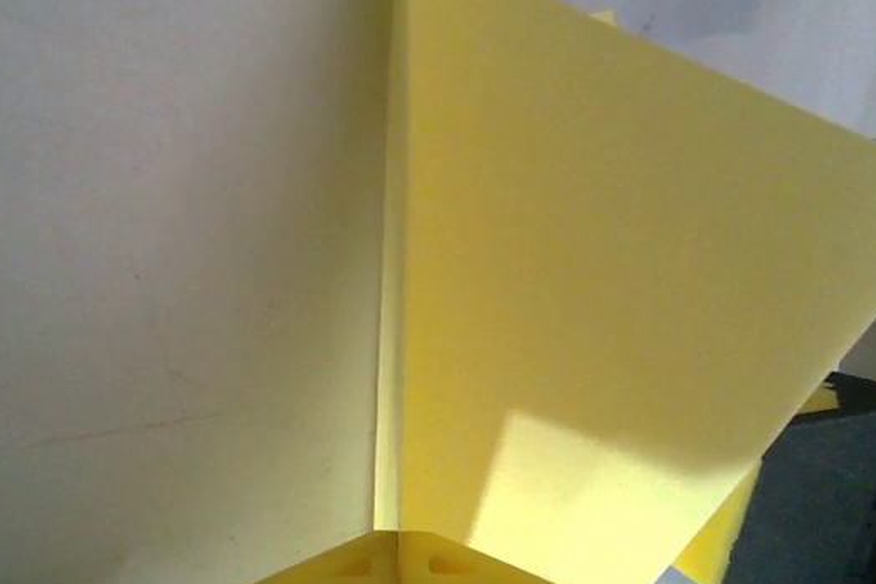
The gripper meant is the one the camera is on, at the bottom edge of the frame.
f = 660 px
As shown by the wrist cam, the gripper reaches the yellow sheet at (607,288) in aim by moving up.
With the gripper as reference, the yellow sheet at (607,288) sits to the right.
